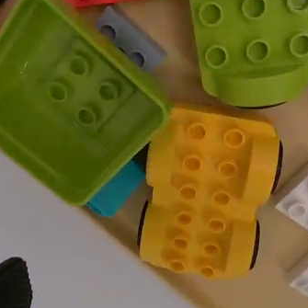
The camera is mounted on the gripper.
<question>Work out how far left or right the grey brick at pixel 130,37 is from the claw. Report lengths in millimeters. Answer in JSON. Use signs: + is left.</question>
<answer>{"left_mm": 24}</answer>
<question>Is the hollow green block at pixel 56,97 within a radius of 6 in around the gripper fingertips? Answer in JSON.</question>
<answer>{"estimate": true}</answer>
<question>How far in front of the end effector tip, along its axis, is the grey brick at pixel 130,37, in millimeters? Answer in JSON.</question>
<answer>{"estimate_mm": 96}</answer>
